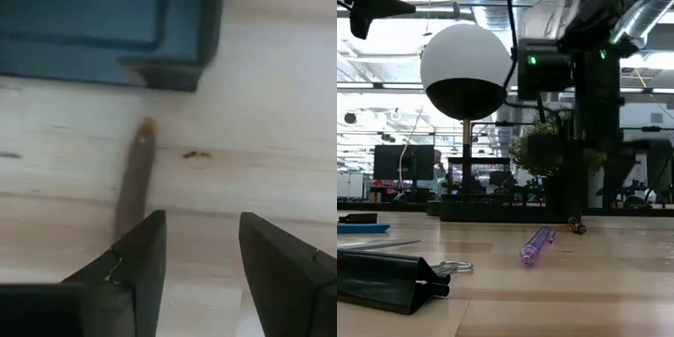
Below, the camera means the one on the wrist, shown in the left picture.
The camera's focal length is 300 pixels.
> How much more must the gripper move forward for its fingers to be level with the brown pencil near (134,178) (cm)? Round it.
2 centimetres
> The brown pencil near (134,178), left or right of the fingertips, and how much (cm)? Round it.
3 centimetres left
